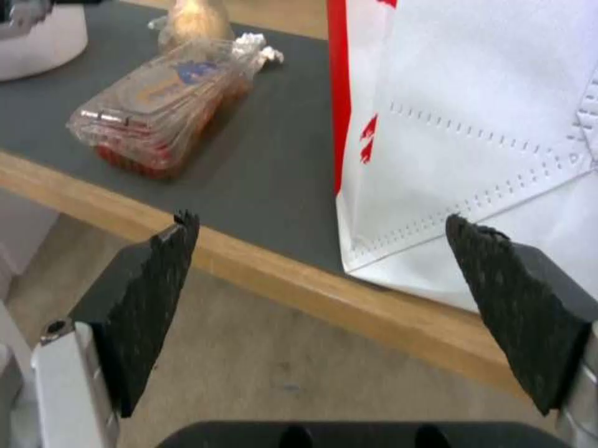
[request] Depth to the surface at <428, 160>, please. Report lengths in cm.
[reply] 16.5cm, roughly.
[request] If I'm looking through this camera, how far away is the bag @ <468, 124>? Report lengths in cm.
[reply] Maybe 15.0cm.
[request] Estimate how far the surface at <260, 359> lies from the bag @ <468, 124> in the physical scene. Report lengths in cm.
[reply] That's roughly 95.7cm.
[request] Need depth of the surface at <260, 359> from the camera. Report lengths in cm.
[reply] I'd say 100.3cm.
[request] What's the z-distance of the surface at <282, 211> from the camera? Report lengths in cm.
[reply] About 26.2cm from the camera.
